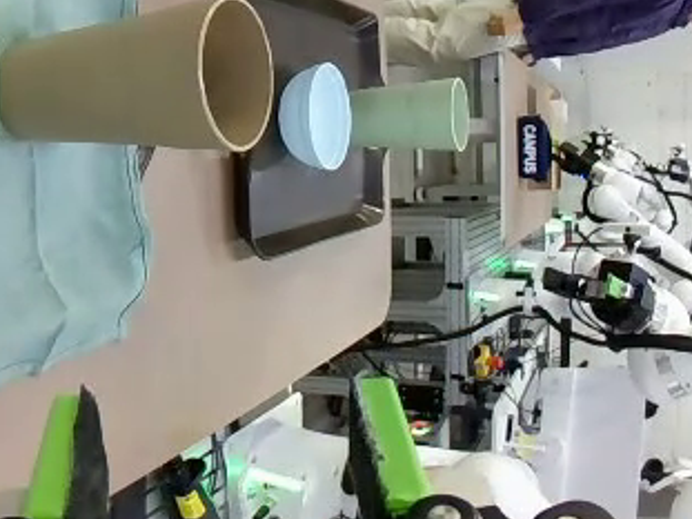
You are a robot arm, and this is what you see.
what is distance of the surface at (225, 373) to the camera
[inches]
Maybe 30.5 in.
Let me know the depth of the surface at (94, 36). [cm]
It's about 43.5 cm away.
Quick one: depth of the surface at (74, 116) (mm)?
The camera is 445 mm from the surface at (74, 116).
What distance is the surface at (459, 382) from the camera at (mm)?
It's roughly 2544 mm from the lens.
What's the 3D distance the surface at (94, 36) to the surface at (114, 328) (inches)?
The distance is about 9.7 in.
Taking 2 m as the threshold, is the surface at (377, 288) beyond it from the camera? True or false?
False
